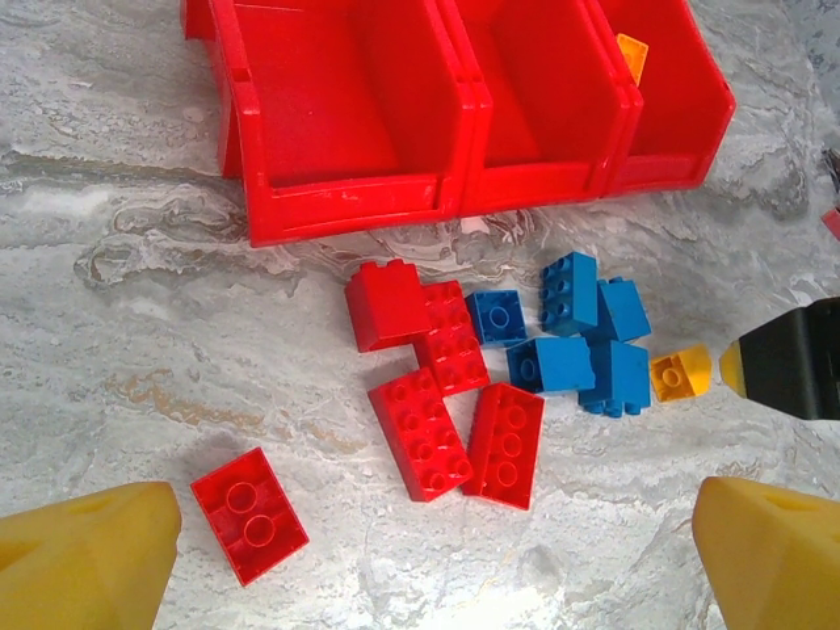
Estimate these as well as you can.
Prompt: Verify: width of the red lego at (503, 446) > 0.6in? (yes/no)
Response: yes

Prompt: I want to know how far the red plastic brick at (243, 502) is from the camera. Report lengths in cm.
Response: 22.3cm from the camera.

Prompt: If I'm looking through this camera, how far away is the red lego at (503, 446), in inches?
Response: Approximately 11.2in.

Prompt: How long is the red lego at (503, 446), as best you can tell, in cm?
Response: 6.3cm end to end.

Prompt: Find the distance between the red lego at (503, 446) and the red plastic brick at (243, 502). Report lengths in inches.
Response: Around 5.4in.

